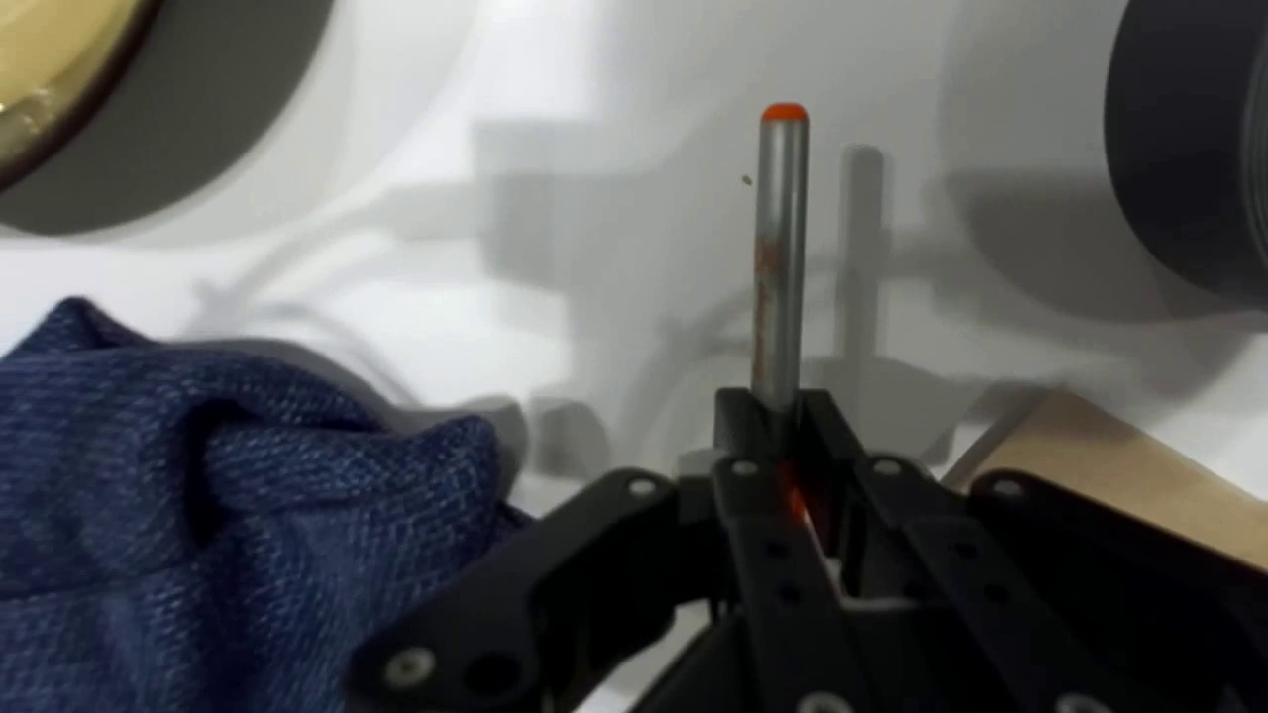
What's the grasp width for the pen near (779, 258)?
The pen near (779, 258): about 0.011 metres.
